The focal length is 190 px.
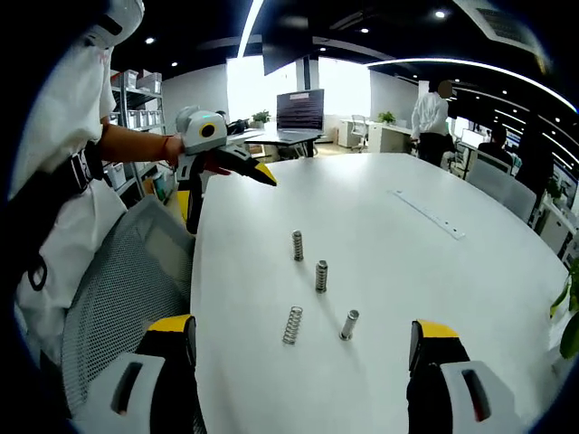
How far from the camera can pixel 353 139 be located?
4.059 m

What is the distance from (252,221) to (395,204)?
1.261 ft

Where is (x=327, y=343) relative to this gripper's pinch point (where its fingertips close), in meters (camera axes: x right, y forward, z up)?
(0.033, 0.083, -0.079)

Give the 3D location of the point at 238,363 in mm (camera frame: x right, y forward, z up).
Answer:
(-73, 186, -162)

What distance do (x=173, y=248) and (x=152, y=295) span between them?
13.4 cm

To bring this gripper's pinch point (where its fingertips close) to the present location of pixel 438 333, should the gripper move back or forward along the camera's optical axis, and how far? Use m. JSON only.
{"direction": "back", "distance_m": 0.055}

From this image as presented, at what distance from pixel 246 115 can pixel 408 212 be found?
13.465ft

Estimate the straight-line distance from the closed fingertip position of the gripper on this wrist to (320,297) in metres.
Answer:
0.150

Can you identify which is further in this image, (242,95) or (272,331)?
(242,95)

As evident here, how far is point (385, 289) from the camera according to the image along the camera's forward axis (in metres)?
0.268

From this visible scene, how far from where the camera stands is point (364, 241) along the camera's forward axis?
0.364m

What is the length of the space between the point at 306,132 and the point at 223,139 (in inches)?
29.57

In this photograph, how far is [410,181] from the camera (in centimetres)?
63.1

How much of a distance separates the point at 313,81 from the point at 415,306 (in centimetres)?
479.7

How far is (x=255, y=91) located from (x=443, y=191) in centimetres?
412.0

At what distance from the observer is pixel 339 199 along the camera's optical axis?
513 millimetres

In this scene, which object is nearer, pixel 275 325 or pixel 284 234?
pixel 275 325

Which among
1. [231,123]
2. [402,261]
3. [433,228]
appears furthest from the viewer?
[231,123]

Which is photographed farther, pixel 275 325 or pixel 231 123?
pixel 231 123

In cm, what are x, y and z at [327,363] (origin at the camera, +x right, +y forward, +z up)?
(3.4, 18.5, -15.7)

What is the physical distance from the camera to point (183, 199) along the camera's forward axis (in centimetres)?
22.9

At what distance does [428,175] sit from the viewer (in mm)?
701

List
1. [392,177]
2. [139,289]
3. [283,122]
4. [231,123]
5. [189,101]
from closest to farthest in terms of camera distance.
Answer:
1. [139,289]
2. [392,177]
3. [283,122]
4. [231,123]
5. [189,101]

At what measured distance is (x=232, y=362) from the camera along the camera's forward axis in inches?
7.34

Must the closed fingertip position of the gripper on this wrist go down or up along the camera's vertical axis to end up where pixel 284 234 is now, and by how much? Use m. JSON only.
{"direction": "up", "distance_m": 0.054}

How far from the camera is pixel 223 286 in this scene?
288mm

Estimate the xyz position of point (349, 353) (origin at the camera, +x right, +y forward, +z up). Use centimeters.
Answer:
(6.3, 19.4, -14.9)
